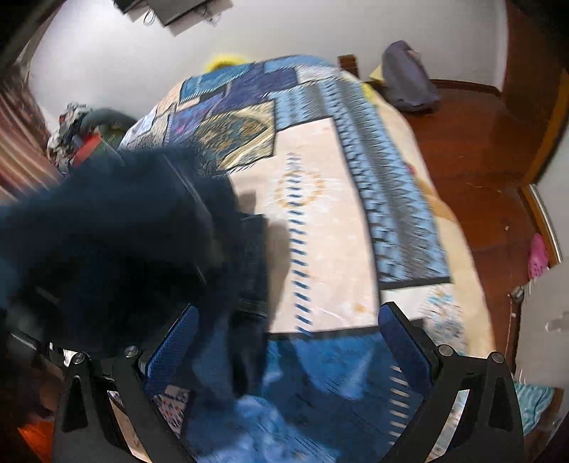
Question: What's the distance from my viewpoint to the bed at pixel (313,221)?
Answer: 21.0 centimetres.

Question: how far is it the spot at (320,229) to the bed at pixel (313,221)
Answer: 1.2 centimetres.

Question: which is deeper the spot at (356,76) or the spot at (342,217)
Answer: The spot at (356,76).

Question: How far off is the spot at (320,229) from whoever took this picture?
Answer: 20.4 centimetres.

Question: What is the true 3D distance from the spot at (437,294) to the spot at (342,217)?
Answer: 11.7 centimetres.

Question: In this picture, how far from the camera is the spot at (322,377)?
Answer: 15.0 centimetres.

Question: What depth does the camera see the spot at (437,294) at?
Answer: 15.8 centimetres.

Question: Can you tell how far the spot at (157,75) is from the camera?
Answer: 100.0 centimetres.

